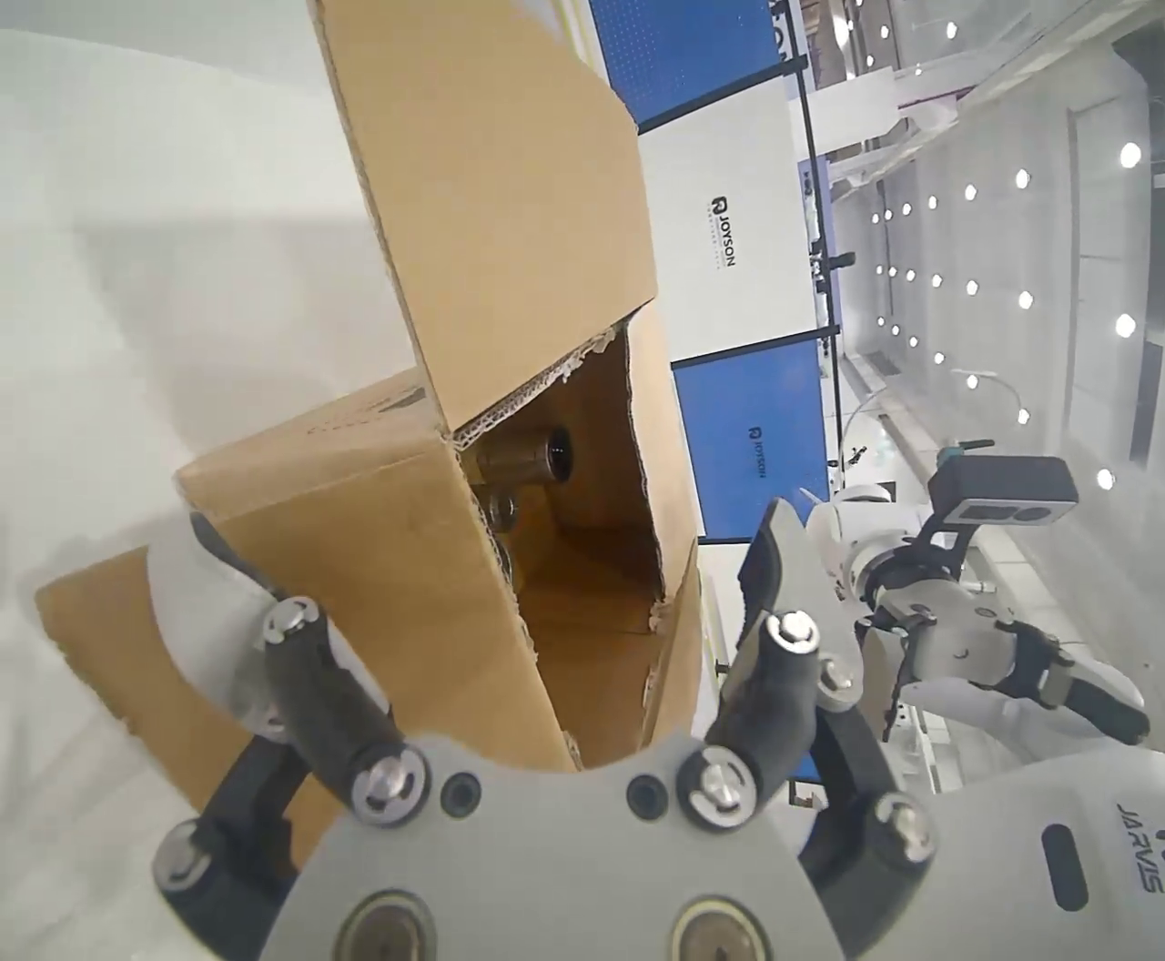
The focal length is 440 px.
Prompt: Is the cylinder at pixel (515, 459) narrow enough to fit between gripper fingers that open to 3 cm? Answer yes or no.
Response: No

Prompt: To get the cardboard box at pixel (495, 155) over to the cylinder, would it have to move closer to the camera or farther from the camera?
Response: Farther

